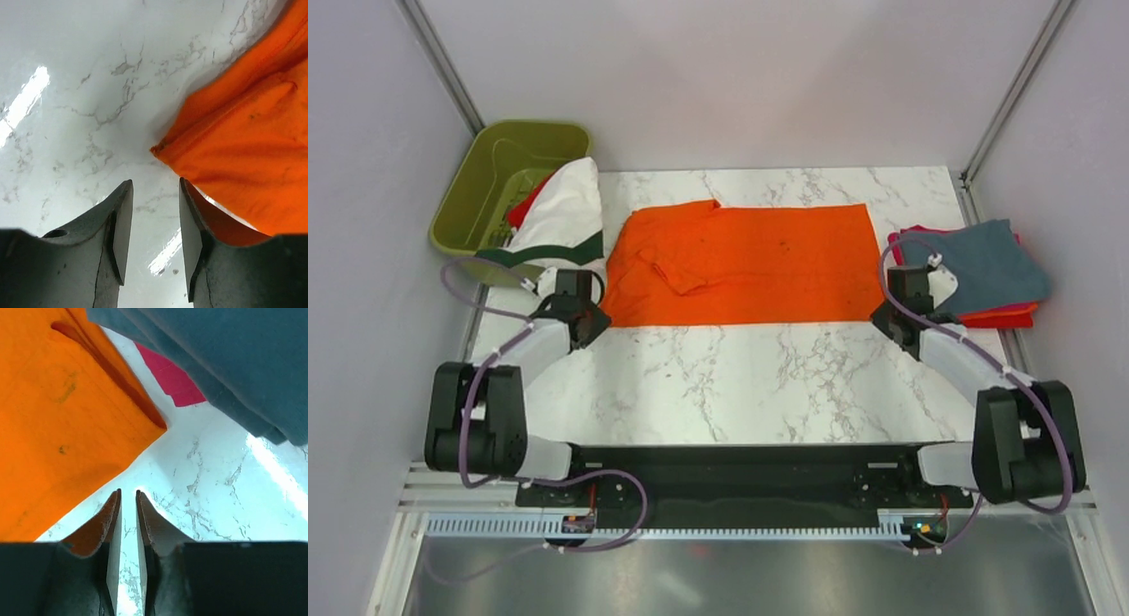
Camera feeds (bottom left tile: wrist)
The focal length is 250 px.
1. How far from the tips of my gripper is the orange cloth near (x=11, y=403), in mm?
About 151 mm straight-line.
